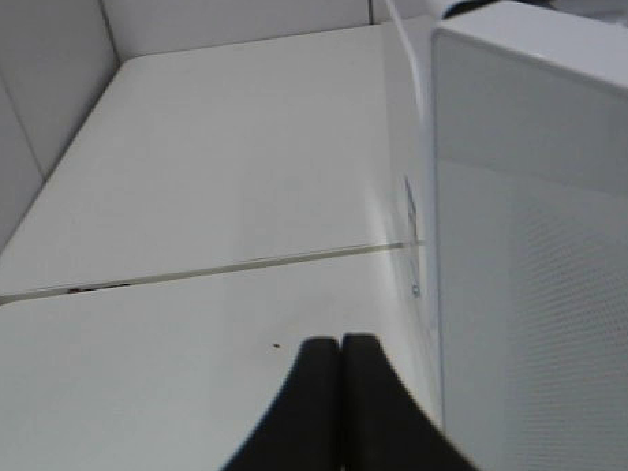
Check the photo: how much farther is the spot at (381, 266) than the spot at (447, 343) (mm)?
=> 248 millimetres.
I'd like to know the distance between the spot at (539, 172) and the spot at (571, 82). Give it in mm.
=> 33 millimetres.
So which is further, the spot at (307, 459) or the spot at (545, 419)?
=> The spot at (545, 419).
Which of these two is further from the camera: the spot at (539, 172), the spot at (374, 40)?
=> The spot at (374, 40).
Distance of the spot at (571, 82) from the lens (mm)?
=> 174 millimetres.
